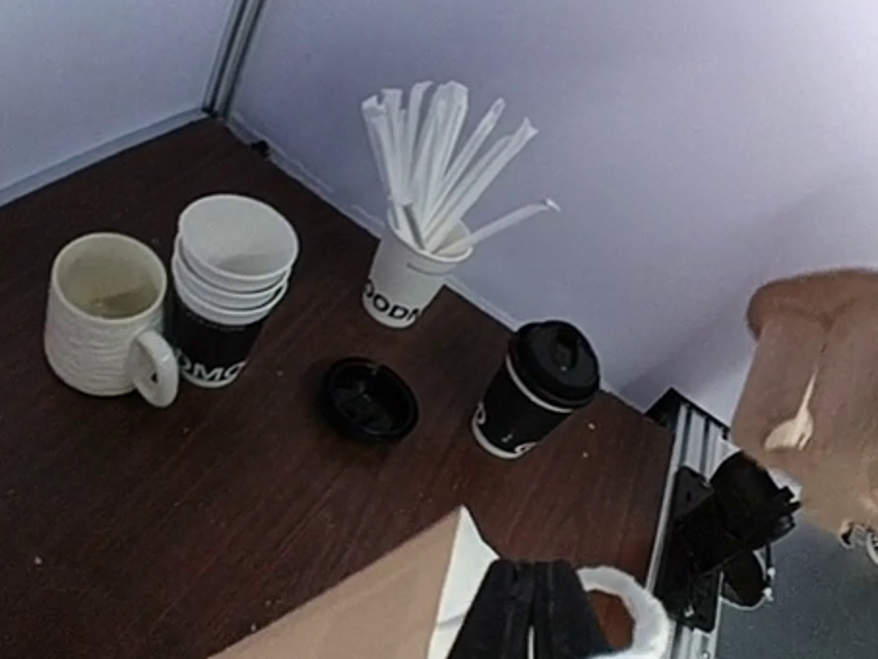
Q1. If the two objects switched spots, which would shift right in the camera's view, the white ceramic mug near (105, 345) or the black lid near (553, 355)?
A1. the white ceramic mug

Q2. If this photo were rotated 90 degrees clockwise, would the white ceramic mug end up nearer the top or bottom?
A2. top

